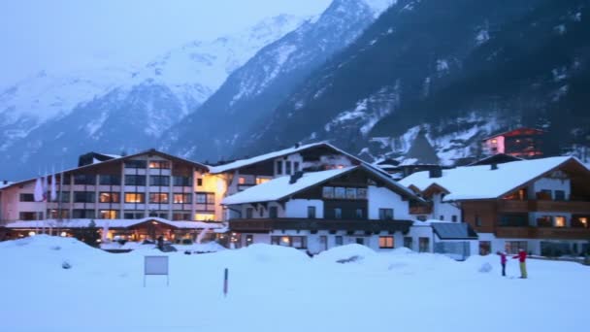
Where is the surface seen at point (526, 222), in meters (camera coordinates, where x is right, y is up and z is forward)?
(22.51, -5.52, 66.44)

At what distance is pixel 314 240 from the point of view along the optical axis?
6200 cm

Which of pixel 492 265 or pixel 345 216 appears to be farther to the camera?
pixel 345 216

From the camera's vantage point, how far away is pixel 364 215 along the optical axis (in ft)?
215

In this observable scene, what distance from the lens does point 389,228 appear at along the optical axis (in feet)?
211

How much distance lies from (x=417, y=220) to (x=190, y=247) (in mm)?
22446

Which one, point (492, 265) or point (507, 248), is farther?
point (507, 248)

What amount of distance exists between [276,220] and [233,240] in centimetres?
1492

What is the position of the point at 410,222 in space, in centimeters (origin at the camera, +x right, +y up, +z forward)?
(1099, -538, 6475)

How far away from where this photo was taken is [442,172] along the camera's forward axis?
258 ft

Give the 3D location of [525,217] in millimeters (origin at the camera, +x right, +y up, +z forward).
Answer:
(22441, -5055, 66500)

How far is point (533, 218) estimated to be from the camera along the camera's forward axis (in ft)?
219

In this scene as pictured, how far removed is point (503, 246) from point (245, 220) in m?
24.8

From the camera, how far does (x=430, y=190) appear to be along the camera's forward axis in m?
73.9

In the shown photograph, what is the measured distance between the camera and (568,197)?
69312 millimetres

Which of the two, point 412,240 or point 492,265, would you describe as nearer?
point 492,265

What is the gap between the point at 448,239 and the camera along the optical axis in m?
60.2

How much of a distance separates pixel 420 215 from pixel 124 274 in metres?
48.0

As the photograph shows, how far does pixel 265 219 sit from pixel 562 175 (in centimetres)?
3083

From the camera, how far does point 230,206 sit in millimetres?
71312

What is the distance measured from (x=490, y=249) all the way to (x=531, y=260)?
15.8 meters
